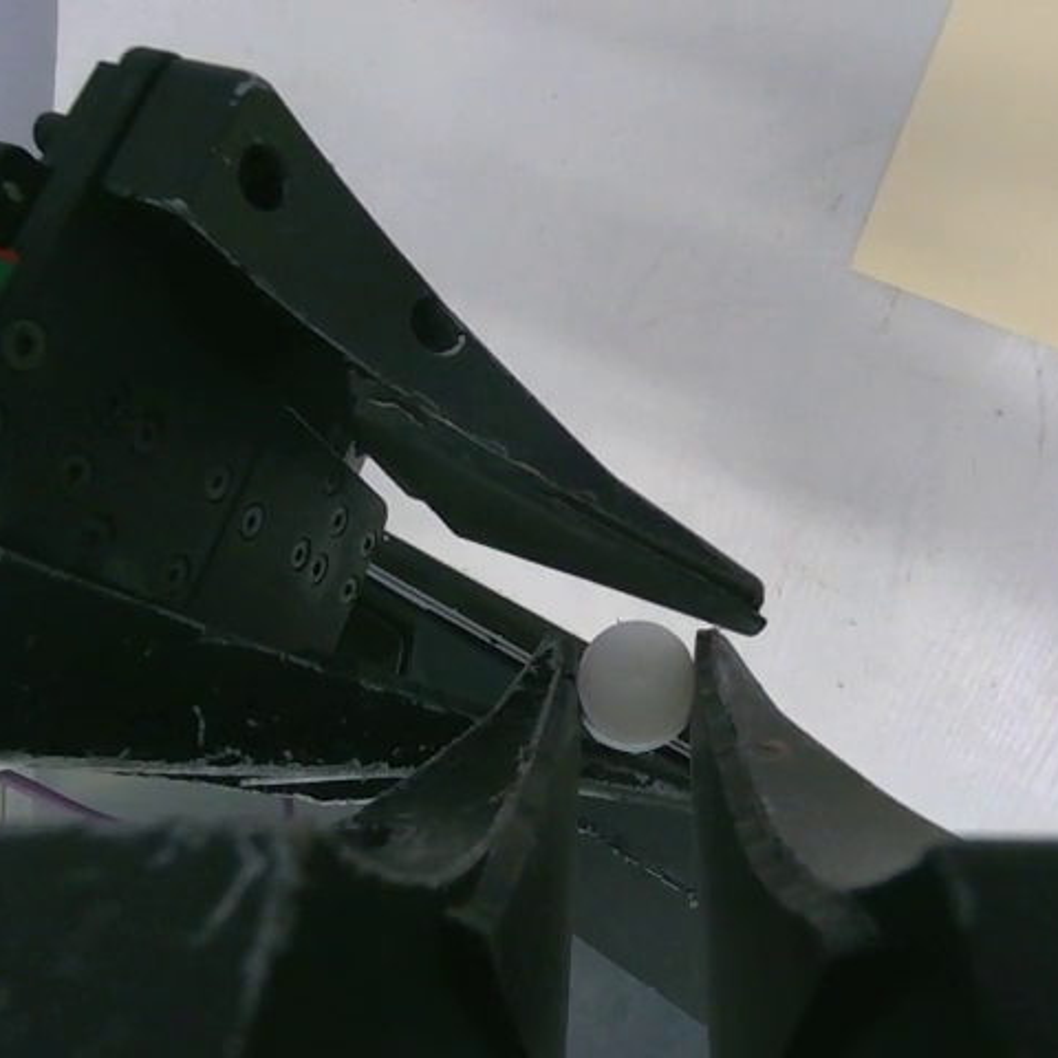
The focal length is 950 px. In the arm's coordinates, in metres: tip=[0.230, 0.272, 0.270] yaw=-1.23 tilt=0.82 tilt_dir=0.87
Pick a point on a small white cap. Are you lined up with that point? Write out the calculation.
Small white cap: pixel (635, 660)
Where the gripper would land if lowered vertically: (963, 468)
Offset right in the picture ≈ 0.011 m (measured in the arm's xy plane; from this camera angle, the point appears left of the landing spot)
Offset up in the picture ≈ 0.006 m (measured in the arm's xy plane; from this camera angle, the point appears below the landing spot)
Picture right, in the arm's axes = (cos(yaw), sin(yaw)) = (cos(-1.23), sin(-1.23)) = (0.334, -0.942)
Picture up, in the arm's axes = (-sin(yaw), cos(yaw)) = (0.942, 0.334)
Move = offset right * picture right + offset up * picture up = 0.011 * (0.334, -0.942) + 0.006 * (0.942, 0.334) = (0.009, -0.008) m
New position = tip + move = (0.230, 0.272) + (0.009, -0.008) = (0.239, 0.264) m
Length of the move = sqrt(0.009^2 + (-0.008)^2) = 0.012 m
Lined up (within 0.02 m)? 0.012 < 0.02, so yes
